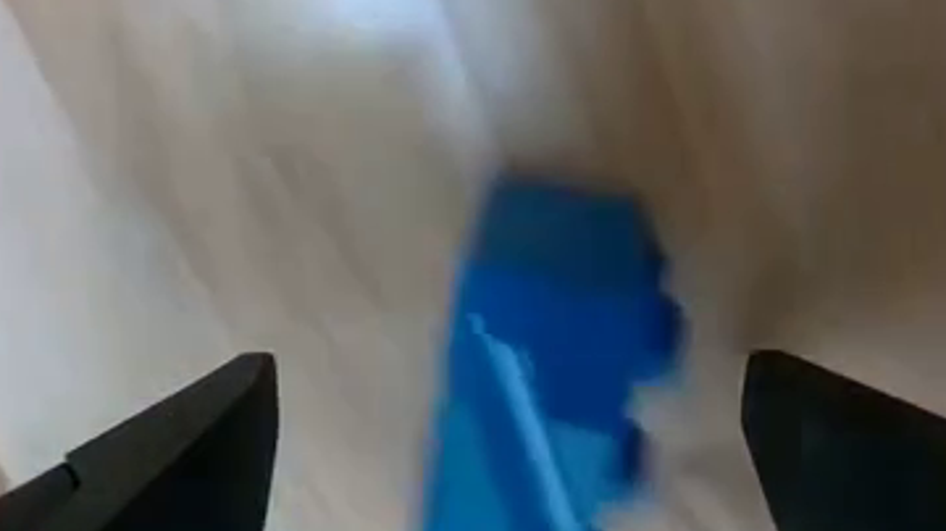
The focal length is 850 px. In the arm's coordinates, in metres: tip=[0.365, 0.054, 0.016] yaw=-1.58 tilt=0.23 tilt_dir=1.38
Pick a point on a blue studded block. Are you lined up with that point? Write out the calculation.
Blue studded block: at (542, 435)
Spot straight below the gripper: (509, 396)
Error right in the image ≈ 0.005 m
Error up in the image ≈ 0.000 m
Image right, in the arm's axes = (cos(yaw), sin(yaw)) = (cos(-1.58), sin(-1.58)) = (-0.009, -1.000)
Image up, in the arm's axes = (-sin(yaw), cos(yaw)) = (1.000, -0.009)
Move = error right · image right + error up · image up = 0.005 · (-0.009, -1.000) + 0.000 · (1.000, -0.009) = (0.000, -0.005) m
New position = tip + move = (0.365, 0.054) + (0.000, -0.005) = (0.365, 0.049) m
Length of the move = √(0.000² + (-0.005)²) = 0.005 m
Lined up (within 0.02 m)? 0.005 < 0.02, so yes
